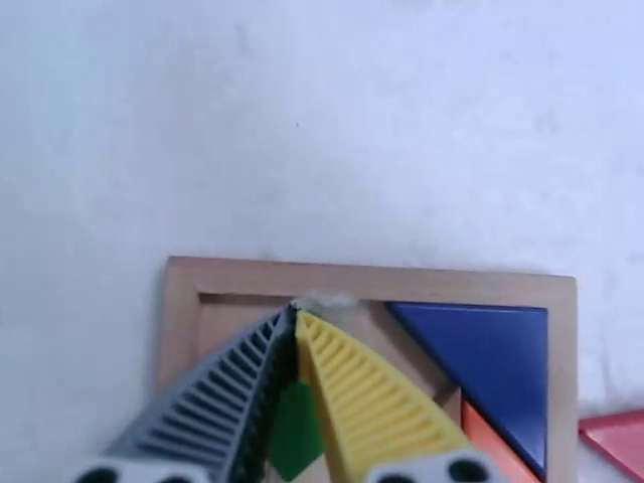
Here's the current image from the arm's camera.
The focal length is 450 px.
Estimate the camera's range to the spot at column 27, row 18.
About 13.8 centimetres
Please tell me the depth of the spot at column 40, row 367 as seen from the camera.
About 12.9 centimetres
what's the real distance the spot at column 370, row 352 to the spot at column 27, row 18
About 14.2 centimetres
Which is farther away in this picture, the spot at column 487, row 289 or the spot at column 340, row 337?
The spot at column 487, row 289
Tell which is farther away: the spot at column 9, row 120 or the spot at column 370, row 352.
The spot at column 9, row 120
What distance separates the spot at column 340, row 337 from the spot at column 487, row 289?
About 5.3 centimetres
